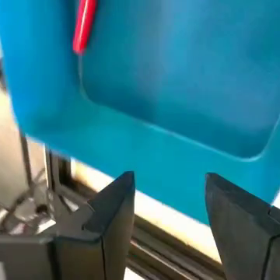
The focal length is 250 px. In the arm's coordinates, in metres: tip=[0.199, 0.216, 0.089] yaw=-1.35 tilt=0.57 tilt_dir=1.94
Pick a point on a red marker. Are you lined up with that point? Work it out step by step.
Red marker: at (83, 25)
Spot straight below the gripper: (233, 125)
Gap right in the picture ≈ -0.119 m
Gap up in the picture ≈ 0.066 m
Picture right, in the arm's axes = (cos(yaw), sin(yaw)) = (cos(-1.35), sin(-1.35)) = (0.219, -0.976)
Picture up, in the arm's axes = (-sin(yaw), cos(yaw)) = (0.976, 0.219)
Move = gap right * picture right + gap up * picture up = -0.119 * (0.219, -0.976) + 0.066 * (0.976, 0.219) = (0.038, 0.131) m
Goal = tip + move = (0.199, 0.216) + (0.038, 0.131) = (0.237, 0.347) m
Distance to move = sqrt(0.038^2 + 0.131^2) = 0.136 m
Lined up (within 0.02 m)? 0.136 >= 0.02, so no
